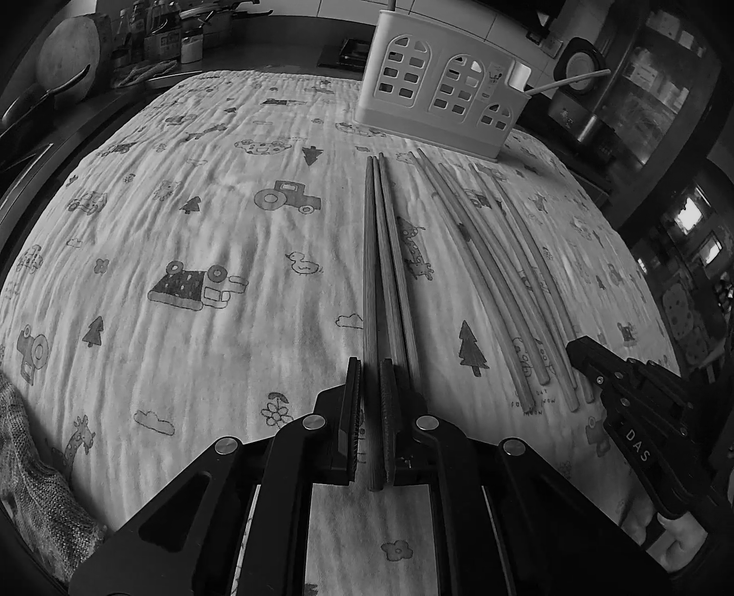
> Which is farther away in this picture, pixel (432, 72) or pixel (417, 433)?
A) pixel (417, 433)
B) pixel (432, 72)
B)
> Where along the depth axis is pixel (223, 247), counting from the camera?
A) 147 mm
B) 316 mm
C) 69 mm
A)
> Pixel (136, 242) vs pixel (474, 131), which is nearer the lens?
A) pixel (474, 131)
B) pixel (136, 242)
B)
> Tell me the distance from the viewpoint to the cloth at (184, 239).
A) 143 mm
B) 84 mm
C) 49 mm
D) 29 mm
A)
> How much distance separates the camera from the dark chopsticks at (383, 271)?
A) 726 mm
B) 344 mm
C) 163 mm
C)
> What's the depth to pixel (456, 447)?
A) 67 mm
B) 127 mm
A)
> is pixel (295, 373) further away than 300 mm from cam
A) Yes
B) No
B)
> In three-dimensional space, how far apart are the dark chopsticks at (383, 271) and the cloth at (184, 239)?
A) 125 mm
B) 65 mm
A)
